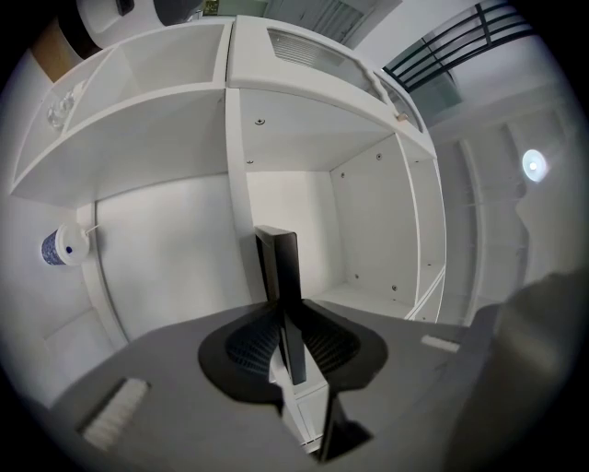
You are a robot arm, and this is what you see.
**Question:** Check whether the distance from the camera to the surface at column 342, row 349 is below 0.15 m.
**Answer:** yes

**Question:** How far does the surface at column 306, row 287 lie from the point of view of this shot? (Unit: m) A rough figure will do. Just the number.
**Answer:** 0.40

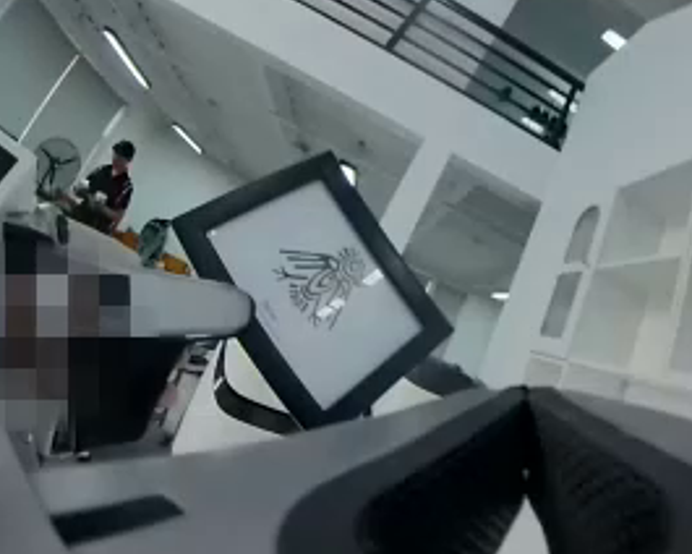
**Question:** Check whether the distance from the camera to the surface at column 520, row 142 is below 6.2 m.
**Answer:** yes

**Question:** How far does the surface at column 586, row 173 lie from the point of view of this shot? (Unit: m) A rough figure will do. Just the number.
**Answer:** 1.94

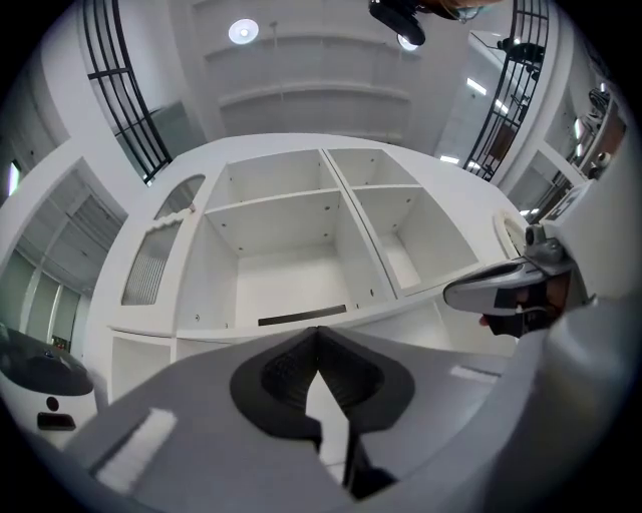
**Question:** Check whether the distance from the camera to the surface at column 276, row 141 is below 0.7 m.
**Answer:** no

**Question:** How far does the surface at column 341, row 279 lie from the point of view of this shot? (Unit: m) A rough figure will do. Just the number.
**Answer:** 0.51

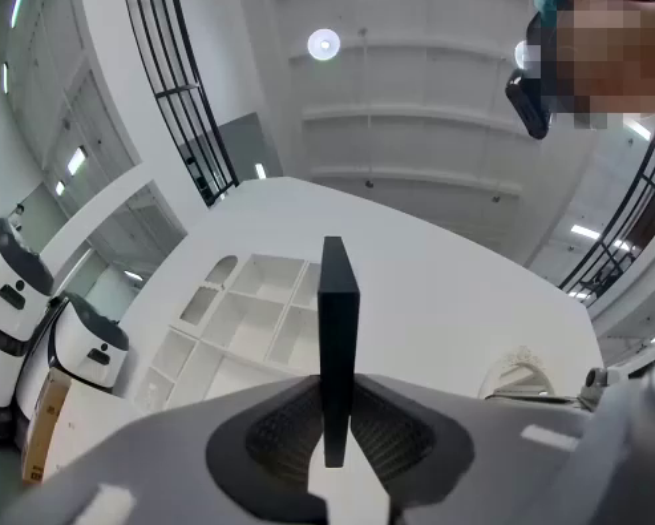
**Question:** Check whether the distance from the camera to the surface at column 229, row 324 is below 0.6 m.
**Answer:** no

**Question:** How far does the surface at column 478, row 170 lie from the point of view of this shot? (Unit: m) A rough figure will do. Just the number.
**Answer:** 3.43

